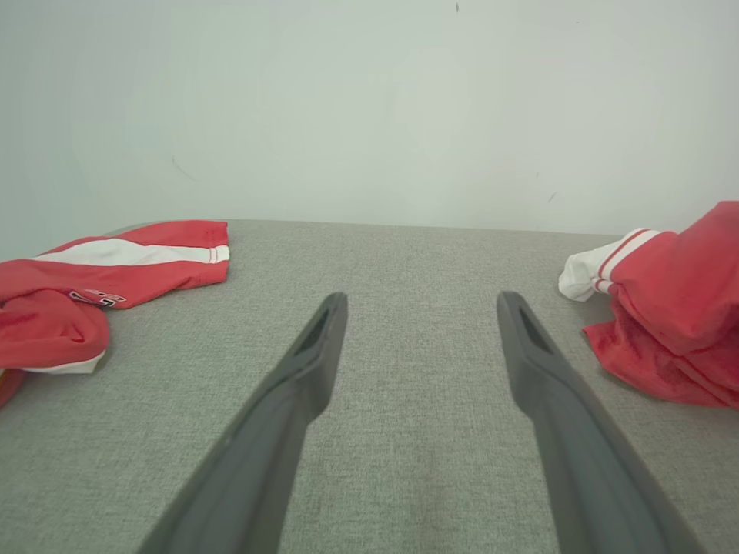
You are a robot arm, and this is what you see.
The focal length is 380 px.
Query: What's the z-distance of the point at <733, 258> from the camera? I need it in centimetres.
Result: 18.1 cm.
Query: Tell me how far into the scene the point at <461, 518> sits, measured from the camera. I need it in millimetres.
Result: 162 mm.
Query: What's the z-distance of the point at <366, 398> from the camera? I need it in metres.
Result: 0.219 m.
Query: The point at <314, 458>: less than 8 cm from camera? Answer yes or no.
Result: No.
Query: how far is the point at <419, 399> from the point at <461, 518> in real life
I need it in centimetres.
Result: 6.7 cm.
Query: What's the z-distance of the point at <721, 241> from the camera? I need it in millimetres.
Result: 187 mm.
